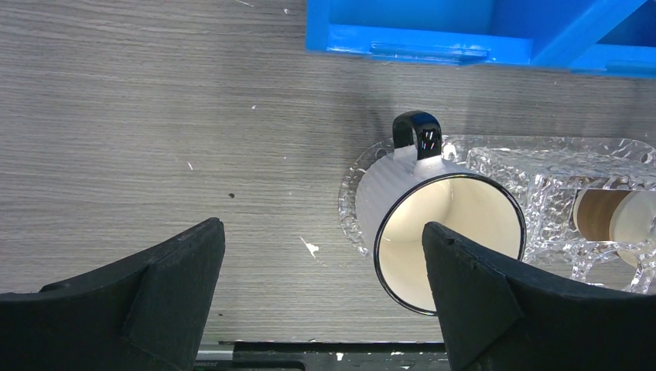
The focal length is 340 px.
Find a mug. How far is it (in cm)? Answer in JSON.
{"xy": [397, 188], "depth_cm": 19.0}
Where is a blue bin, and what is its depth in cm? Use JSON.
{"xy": [582, 35], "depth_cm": 18.2}
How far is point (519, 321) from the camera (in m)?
0.074
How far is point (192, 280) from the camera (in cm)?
11.4
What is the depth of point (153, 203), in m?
0.273
